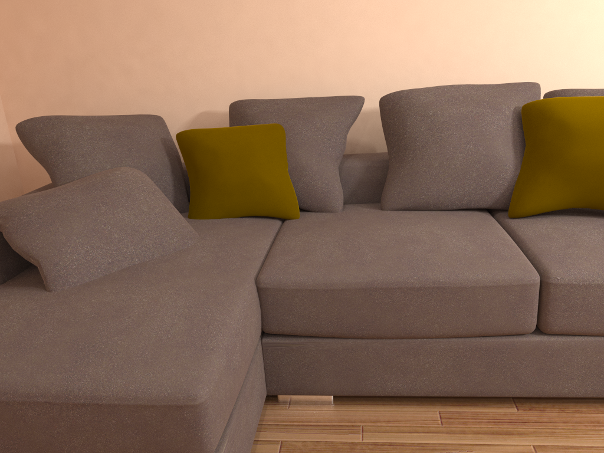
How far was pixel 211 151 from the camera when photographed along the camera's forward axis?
2.55 meters

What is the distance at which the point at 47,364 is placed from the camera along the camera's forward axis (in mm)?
1417

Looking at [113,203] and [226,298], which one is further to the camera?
[113,203]

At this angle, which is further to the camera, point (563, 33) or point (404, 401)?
point (563, 33)

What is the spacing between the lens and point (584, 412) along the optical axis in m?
1.90

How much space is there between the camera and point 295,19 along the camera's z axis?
2952 mm

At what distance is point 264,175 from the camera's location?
8.25 ft

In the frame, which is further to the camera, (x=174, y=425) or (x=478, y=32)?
(x=478, y=32)

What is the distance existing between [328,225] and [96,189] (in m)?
0.99

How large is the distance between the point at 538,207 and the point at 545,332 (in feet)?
2.03

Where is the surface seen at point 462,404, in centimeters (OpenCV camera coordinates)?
(61, 68, 199)

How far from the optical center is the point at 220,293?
5.79 feet

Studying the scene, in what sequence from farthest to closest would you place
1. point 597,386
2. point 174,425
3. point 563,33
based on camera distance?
point 563,33
point 597,386
point 174,425

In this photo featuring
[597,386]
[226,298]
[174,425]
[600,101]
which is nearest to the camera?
[174,425]

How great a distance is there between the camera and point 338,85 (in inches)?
120

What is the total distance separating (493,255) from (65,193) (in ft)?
5.44

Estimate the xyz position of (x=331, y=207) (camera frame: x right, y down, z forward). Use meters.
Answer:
(0.14, -0.09, 2.58)

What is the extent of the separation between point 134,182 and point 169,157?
1.88 ft

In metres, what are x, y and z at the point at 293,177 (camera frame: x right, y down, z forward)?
(-0.04, -0.25, 2.62)

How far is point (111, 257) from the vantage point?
195 cm

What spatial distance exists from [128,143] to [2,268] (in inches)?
33.3

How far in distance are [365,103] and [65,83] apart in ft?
6.04

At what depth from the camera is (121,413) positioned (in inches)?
52.2
